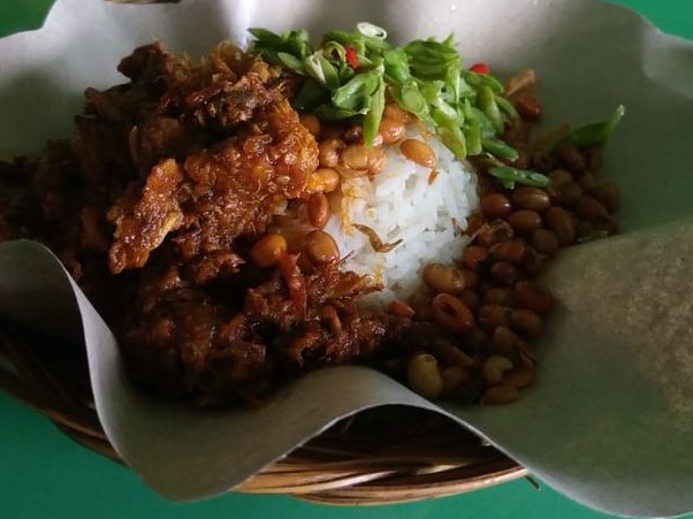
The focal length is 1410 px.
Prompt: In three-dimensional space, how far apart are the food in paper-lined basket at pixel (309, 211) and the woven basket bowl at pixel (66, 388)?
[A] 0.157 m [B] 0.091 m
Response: [B]

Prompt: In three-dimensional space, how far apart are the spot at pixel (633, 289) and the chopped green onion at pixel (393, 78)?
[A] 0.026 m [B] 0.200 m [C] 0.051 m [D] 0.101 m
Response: [D]

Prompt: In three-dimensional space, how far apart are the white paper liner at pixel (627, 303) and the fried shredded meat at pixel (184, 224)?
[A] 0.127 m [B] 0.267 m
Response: [A]

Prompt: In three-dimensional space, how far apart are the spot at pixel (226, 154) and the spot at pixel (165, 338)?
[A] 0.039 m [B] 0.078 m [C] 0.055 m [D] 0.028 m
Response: [C]

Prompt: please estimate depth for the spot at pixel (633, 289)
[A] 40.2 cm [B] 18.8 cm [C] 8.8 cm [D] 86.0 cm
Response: [A]

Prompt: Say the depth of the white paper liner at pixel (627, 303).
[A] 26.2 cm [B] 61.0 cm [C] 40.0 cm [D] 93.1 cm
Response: [C]

